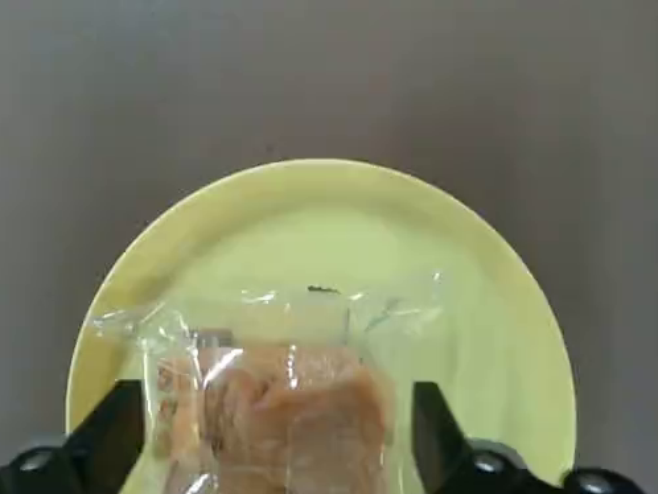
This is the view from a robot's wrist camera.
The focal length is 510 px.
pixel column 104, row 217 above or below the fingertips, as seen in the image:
above
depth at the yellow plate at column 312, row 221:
0.204 m
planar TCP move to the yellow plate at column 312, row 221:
0.009 m right, 0.047 m up
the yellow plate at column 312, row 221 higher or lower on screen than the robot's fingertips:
higher
